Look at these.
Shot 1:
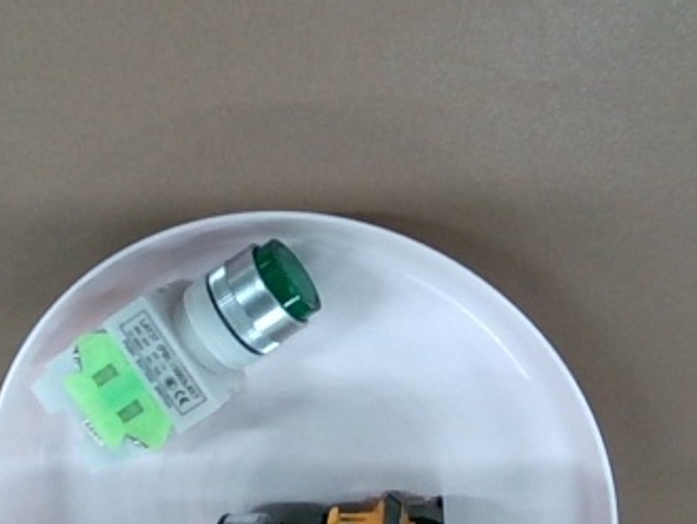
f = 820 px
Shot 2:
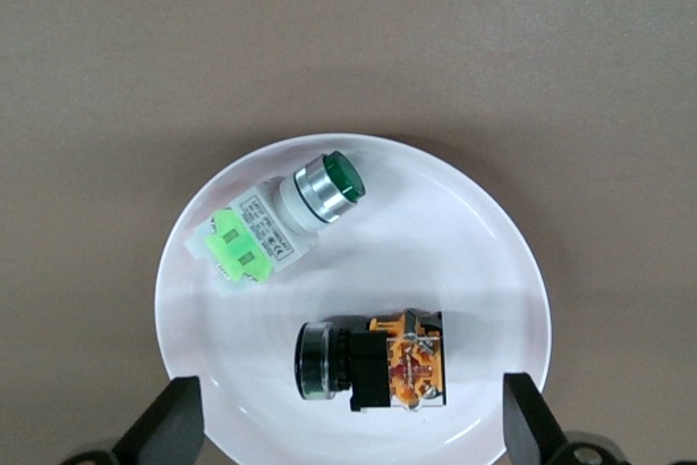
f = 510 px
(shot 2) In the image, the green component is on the left.
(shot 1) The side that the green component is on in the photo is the left.
